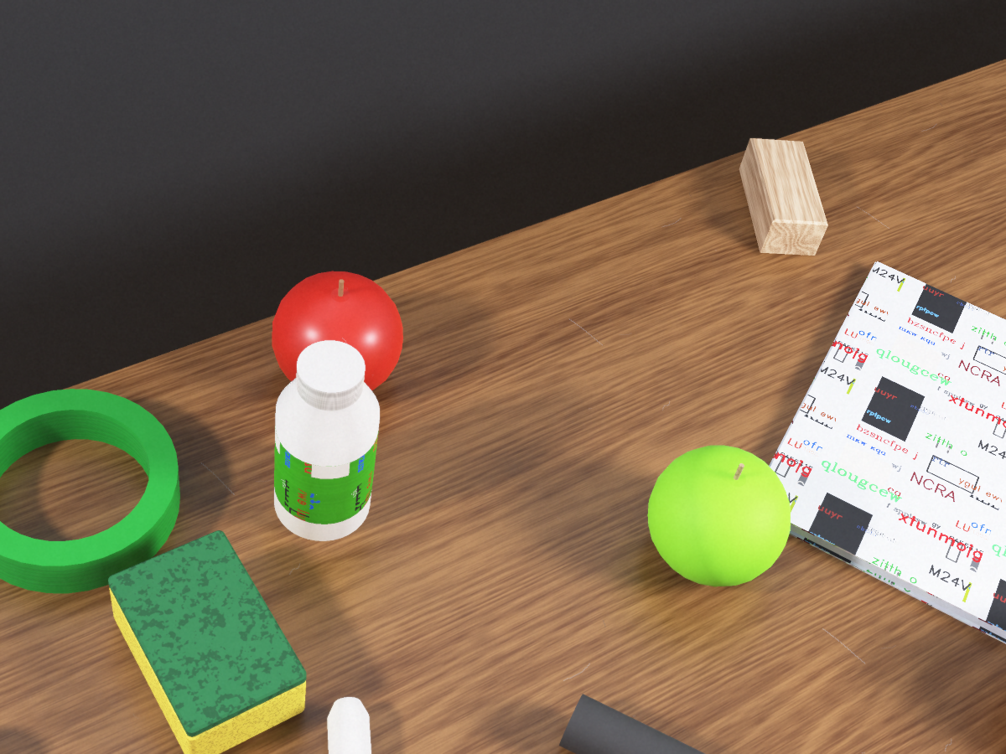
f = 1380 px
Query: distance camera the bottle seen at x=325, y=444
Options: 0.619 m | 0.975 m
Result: 0.619 m
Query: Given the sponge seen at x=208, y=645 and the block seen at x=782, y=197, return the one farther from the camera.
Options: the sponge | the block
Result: the block
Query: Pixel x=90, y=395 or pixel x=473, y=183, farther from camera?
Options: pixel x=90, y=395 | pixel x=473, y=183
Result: pixel x=473, y=183
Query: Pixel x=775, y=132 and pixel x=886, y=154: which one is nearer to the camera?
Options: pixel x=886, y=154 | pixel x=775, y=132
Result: pixel x=886, y=154
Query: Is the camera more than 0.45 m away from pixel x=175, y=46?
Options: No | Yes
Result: Yes
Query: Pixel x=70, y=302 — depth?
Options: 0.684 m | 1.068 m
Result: 1.068 m
